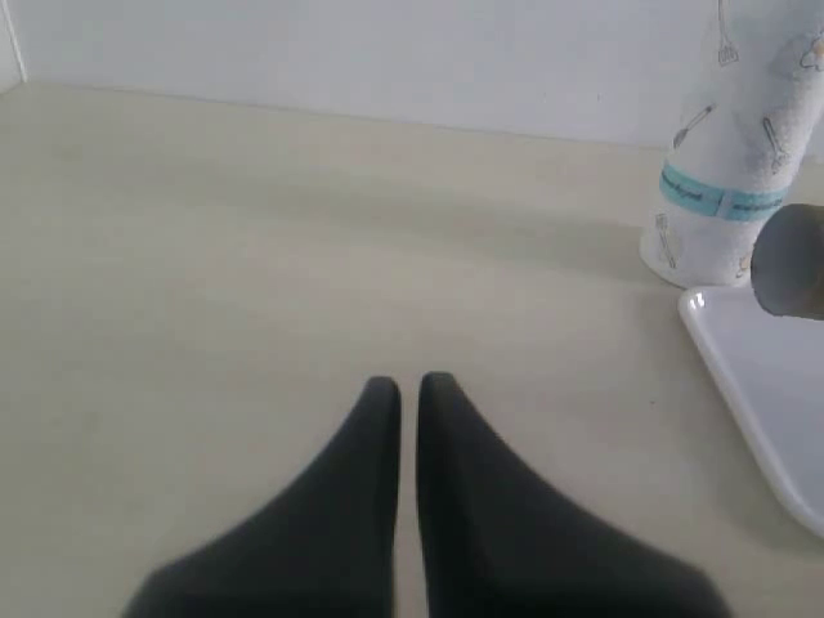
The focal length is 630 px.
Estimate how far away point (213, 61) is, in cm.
61.9
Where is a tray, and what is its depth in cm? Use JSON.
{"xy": [760, 388], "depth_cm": 35.4}
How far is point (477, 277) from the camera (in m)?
0.428
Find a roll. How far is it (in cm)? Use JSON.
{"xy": [747, 155], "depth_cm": 39.1}
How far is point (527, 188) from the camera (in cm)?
54.0
